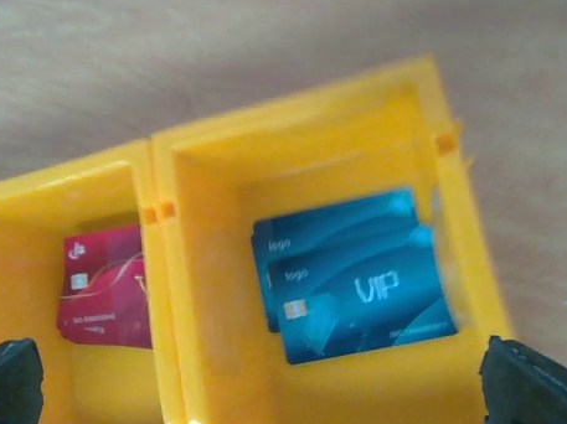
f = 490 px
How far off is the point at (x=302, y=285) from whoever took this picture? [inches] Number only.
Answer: 10.0
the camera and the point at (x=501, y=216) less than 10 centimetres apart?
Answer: No
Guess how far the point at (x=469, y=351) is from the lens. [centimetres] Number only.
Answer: 23.4
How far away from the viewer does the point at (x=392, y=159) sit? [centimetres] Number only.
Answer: 25.2
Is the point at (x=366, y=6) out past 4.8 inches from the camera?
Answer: Yes
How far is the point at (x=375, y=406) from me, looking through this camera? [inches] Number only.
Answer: 9.5
